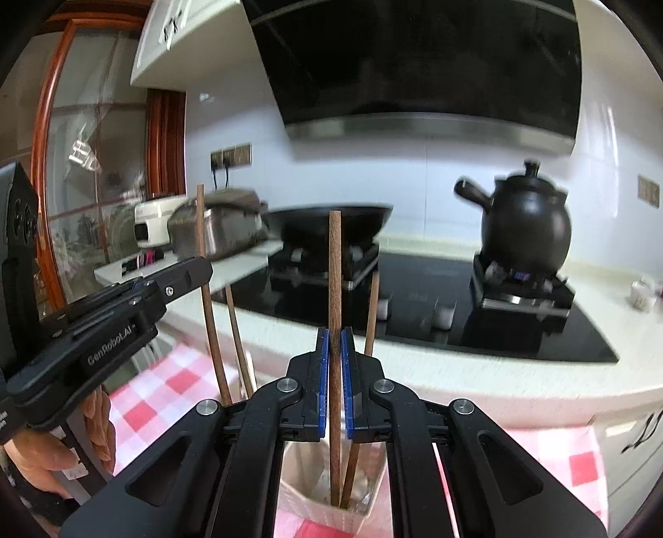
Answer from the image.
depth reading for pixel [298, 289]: 51.6 cm
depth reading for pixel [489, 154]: 60.8 cm
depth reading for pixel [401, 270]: 60.5 cm
